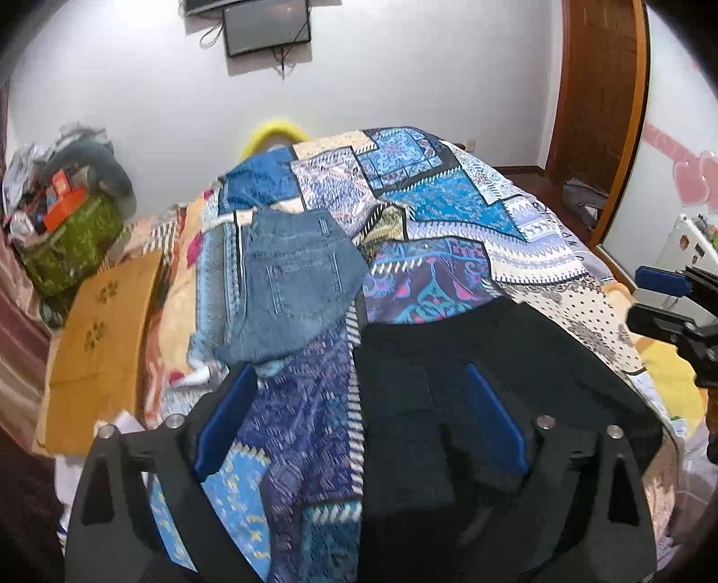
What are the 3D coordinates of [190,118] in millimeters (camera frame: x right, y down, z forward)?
(-853, -852, 986)

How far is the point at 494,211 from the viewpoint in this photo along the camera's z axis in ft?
1.706

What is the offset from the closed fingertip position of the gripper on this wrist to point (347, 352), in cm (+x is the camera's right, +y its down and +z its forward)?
(-1.5, 3.5, 16.7)

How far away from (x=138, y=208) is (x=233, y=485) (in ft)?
5.367

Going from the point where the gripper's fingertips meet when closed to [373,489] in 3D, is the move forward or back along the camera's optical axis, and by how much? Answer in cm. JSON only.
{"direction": "forward", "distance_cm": 2.5}

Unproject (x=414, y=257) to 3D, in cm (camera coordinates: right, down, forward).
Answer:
(7.2, -4.1, 35.9)

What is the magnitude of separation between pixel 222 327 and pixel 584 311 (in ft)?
1.895

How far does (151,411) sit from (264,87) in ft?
4.575

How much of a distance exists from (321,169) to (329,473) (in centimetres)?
64.1

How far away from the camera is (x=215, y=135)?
1.109m

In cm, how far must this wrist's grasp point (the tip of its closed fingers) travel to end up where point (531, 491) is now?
9.8

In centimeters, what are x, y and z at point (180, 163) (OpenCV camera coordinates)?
(-95.7, -66.7, 112.0)

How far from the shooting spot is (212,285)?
0.443 meters

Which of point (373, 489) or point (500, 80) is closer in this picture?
point (373, 489)

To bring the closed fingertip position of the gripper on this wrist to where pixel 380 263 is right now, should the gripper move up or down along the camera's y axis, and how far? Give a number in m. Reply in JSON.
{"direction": "up", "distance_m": 0.069}

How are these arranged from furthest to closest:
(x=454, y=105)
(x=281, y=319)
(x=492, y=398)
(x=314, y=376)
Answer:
(x=454, y=105) > (x=281, y=319) > (x=314, y=376) > (x=492, y=398)

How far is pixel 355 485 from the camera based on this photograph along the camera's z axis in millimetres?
171

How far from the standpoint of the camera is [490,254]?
1.280 feet

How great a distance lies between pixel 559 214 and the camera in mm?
1480

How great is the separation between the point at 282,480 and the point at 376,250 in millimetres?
346

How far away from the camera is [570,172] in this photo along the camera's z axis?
1.592 m

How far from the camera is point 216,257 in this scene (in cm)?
47.2

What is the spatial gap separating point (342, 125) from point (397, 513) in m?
1.584

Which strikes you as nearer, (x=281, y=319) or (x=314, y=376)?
(x=314, y=376)

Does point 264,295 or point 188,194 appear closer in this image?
point 264,295

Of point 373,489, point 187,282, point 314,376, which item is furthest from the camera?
point 187,282

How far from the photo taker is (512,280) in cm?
38.3
